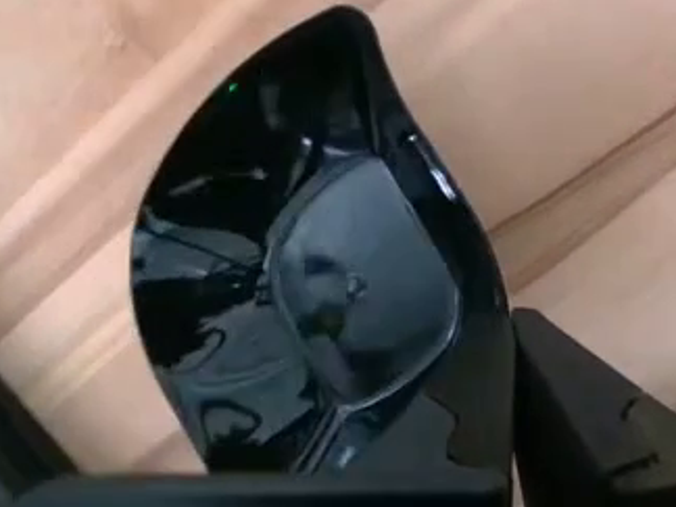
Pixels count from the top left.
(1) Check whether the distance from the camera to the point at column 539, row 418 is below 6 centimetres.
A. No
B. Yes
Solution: A
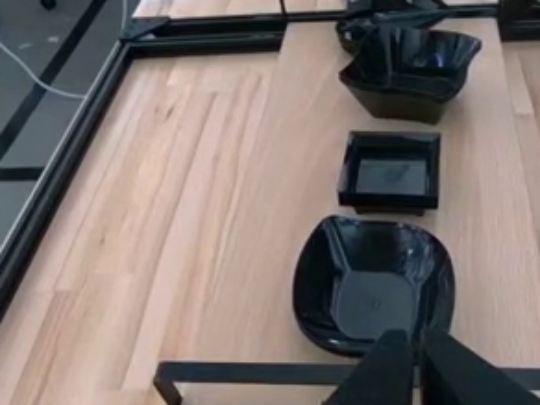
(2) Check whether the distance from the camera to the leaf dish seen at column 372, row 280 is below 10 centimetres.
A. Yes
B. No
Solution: B
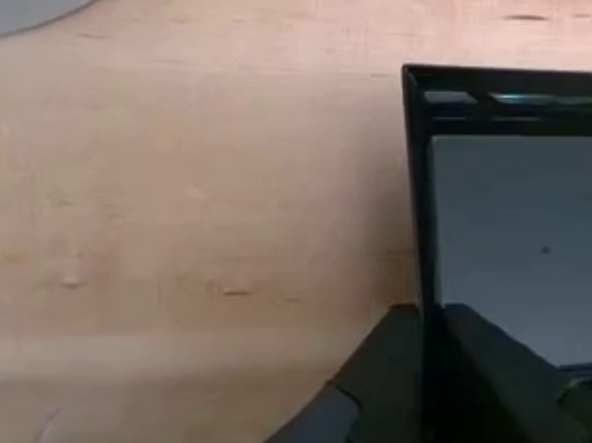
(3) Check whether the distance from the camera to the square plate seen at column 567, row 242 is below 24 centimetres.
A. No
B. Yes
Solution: B
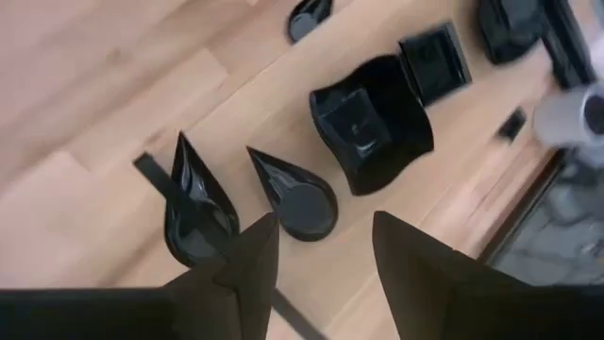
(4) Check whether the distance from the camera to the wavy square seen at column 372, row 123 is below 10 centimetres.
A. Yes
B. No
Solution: B
